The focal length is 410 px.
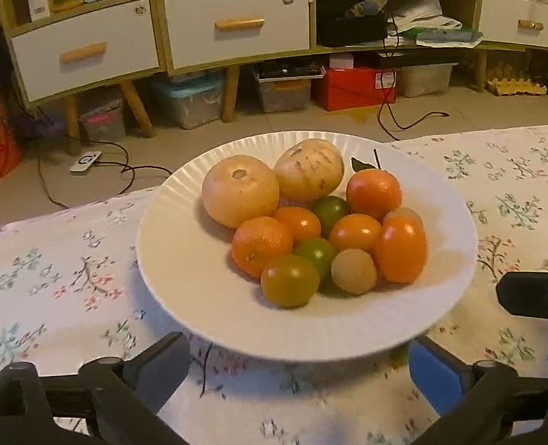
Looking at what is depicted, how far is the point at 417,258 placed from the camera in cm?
22.5

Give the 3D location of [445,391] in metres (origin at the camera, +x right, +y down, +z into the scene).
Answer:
(0.051, 0.050, 0.108)

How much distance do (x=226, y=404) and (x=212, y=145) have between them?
0.921m

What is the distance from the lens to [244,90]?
117.4cm

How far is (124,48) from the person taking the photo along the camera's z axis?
914 mm

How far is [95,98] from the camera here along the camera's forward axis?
3.360 feet

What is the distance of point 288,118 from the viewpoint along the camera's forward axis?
115.1 centimetres

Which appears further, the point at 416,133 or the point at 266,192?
the point at 416,133

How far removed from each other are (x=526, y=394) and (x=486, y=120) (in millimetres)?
1262

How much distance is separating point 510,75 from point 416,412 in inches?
61.10

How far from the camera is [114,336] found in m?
0.234

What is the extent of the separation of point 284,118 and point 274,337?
3.345 feet

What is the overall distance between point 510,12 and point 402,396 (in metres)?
1.348

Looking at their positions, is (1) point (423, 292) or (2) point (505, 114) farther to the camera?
(2) point (505, 114)

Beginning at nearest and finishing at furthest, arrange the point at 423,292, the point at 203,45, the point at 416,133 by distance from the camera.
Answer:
the point at 423,292
the point at 203,45
the point at 416,133

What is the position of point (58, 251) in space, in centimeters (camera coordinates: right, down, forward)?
(-17.5, 2.1, 30.1)

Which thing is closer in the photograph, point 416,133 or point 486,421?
point 486,421

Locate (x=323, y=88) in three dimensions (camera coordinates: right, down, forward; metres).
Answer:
(0.141, -0.392, 1.155)

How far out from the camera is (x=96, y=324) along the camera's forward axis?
241mm

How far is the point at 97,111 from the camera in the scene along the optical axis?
104.3cm

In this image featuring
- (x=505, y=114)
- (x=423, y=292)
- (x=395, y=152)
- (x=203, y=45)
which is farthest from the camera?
(x=505, y=114)

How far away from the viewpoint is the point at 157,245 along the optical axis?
0.246 meters

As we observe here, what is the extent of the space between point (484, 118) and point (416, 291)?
114.1 cm
